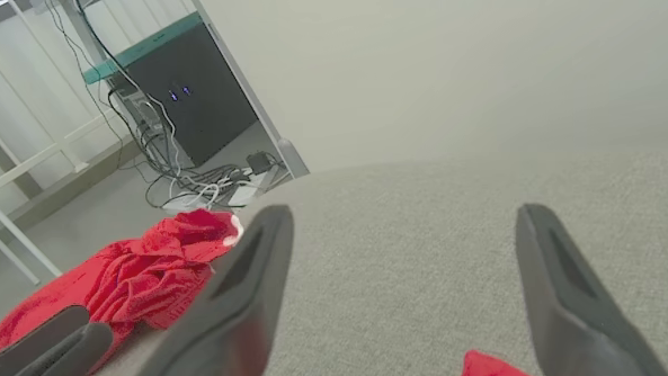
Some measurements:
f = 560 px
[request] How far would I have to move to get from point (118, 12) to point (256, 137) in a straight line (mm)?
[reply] 1391 millimeters
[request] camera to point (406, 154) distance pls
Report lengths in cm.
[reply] 97.3 centimeters
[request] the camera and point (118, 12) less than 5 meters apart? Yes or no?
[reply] yes
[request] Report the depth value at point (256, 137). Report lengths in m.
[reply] 2.379 meters
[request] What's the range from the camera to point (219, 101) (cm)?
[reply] 245.7 centimeters
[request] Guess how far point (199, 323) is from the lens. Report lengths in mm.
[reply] 79 millimeters
